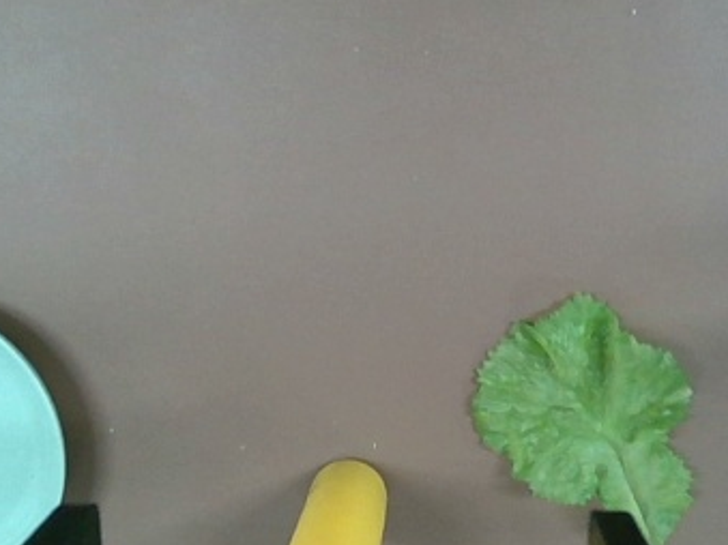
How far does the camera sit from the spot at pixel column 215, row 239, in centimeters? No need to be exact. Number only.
50
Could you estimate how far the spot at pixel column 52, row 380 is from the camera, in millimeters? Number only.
525
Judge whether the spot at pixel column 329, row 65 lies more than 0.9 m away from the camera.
no
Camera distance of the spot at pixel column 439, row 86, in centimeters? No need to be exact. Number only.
47
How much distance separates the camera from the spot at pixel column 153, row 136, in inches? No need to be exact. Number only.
19
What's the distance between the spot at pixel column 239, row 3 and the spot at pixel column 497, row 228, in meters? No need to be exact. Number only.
0.20
